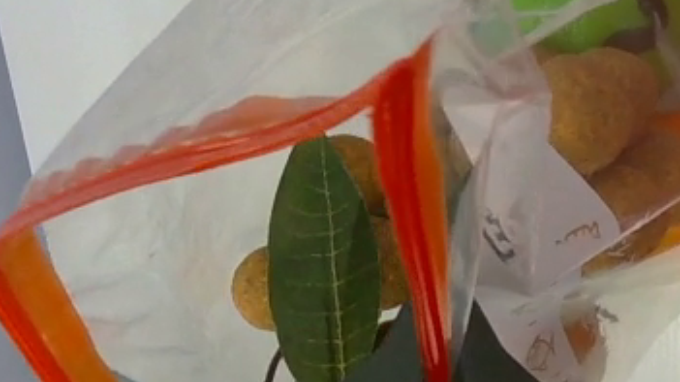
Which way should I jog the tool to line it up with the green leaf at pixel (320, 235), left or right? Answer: The green leaf at pixel (320, 235) lies to the gripper's left.
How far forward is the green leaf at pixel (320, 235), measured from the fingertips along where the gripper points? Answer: Measured along the approach axis, the fingertips are short of the green leaf at pixel (320, 235) by 3.4 centimeters.
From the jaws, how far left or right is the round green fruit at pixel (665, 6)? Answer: Lining my fingers up with the round green fruit at pixel (665, 6) takes a sideways move of 8.0 centimeters to the right.
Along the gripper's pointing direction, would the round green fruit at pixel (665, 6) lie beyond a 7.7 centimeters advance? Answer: yes
